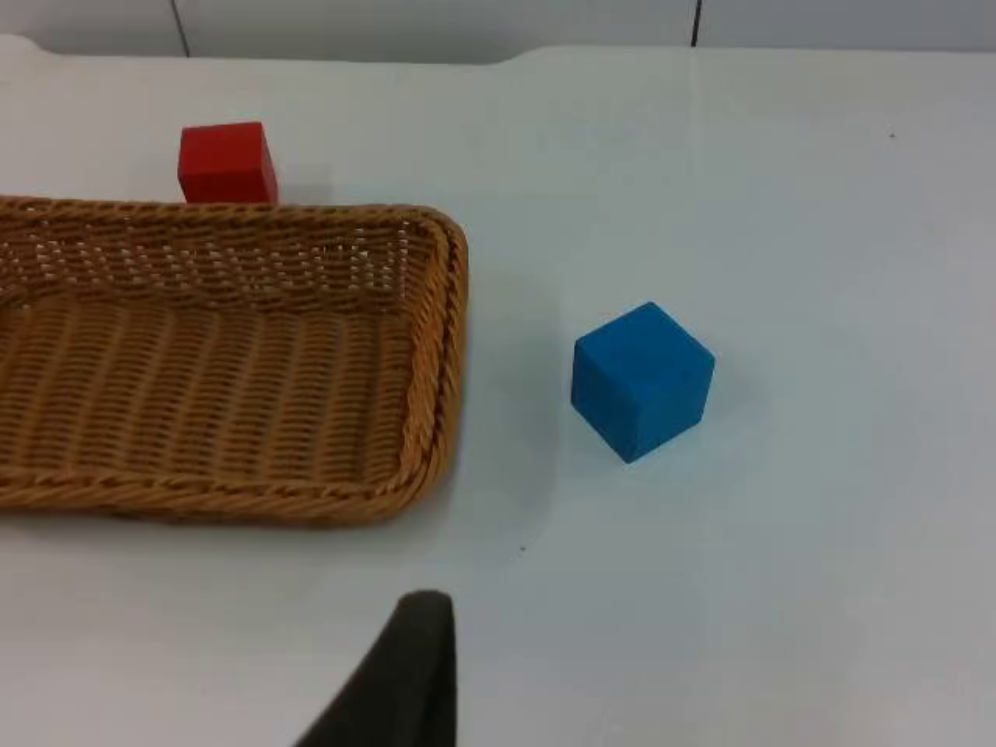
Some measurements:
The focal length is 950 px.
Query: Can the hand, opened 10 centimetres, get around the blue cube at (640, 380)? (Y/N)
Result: Y
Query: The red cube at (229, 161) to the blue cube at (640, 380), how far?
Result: ~28.9 centimetres
